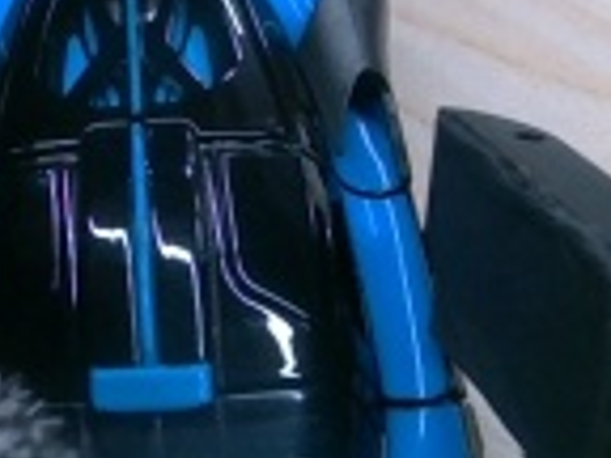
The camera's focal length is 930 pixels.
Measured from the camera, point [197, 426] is 83 millimeters away.
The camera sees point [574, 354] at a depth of 79 millimeters.
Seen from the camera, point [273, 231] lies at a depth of 89 millimeters.
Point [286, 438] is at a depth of 85 millimeters.
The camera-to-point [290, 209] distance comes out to 90 millimeters.
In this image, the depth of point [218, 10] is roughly 96 millimeters.
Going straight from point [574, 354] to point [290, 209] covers 27 millimeters.
